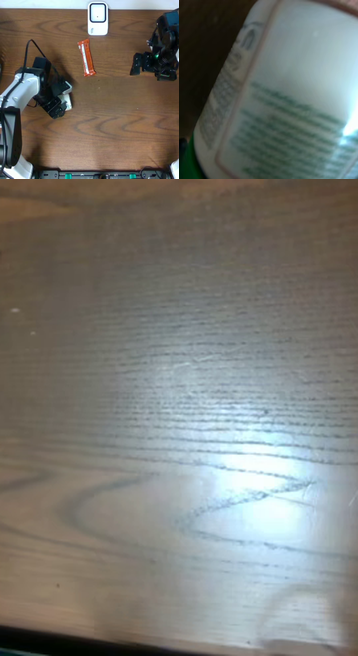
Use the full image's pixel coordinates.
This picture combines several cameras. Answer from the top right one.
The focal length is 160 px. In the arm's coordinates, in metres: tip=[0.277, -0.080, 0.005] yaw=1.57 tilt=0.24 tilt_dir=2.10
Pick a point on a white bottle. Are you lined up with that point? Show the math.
White bottle: pixel (304, 85)
Where the gripper would land: (258, 128)
Error right in the image ≈ 0.008 m
Error up in the image ≈ 0.048 m
Image right, in the arm's axes = (cos(yaw), sin(yaw)) = (cos(1.57), sin(1.57)) = (0.001, 1.000)
Image up, in the arm's axes = (-sin(yaw), cos(yaw)) = (-1.000, 0.001)
Move = error right × image right + error up × image up = 0.008 × (0.001, 1.000) + 0.048 × (-1.000, 0.001) = (-0.048, 0.008) m
Target = tip + move = (0.277, -0.080) + (-0.048, 0.008) = (0.229, -0.072) m
Length of the move = √((-0.048)² + 0.008²) = 0.049 m
Lined up (within 0.02 m)? 0.049 ≥ 0.02, so no
